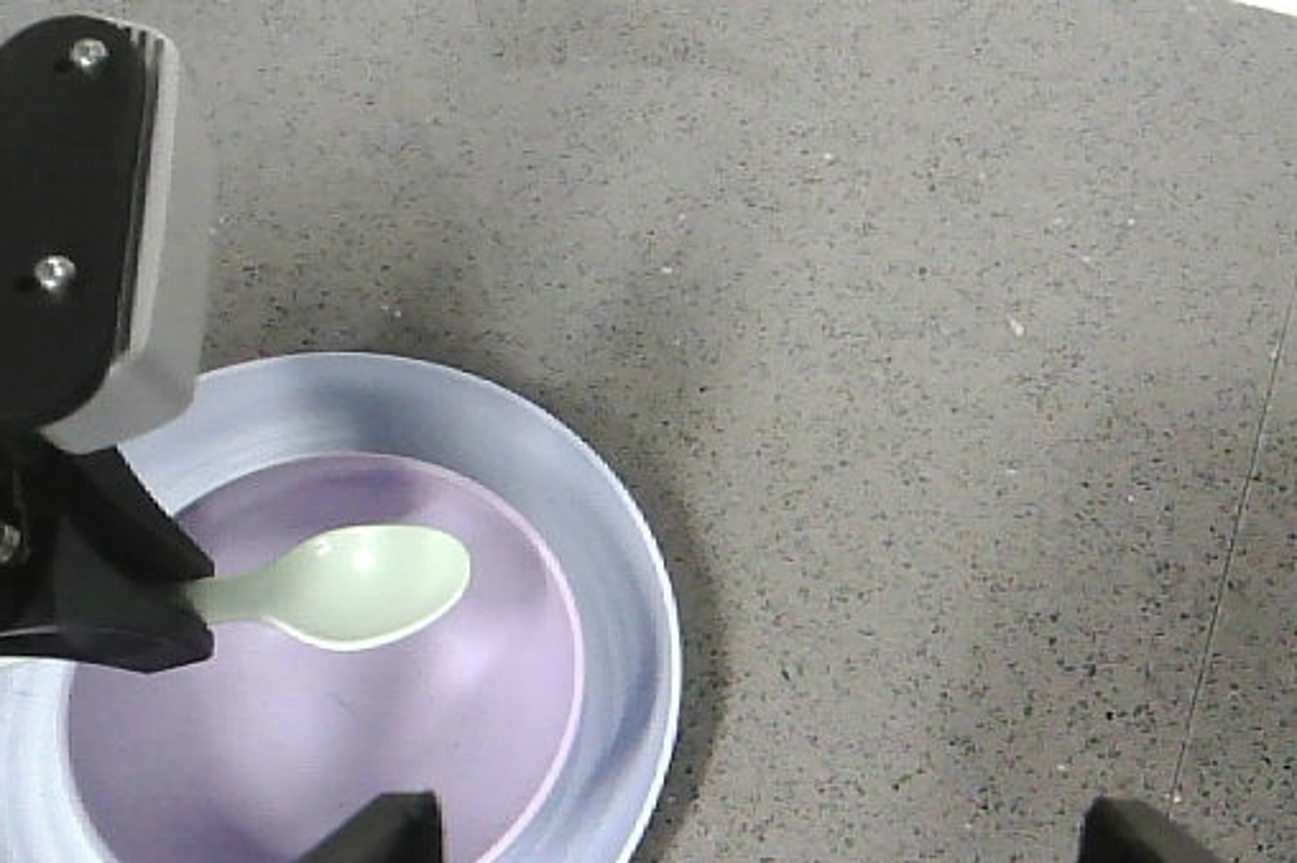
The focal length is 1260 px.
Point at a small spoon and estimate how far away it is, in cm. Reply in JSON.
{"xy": [356, 588], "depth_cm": 32.5}
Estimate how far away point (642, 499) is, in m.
0.411
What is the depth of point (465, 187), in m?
0.473
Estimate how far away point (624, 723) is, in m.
0.363
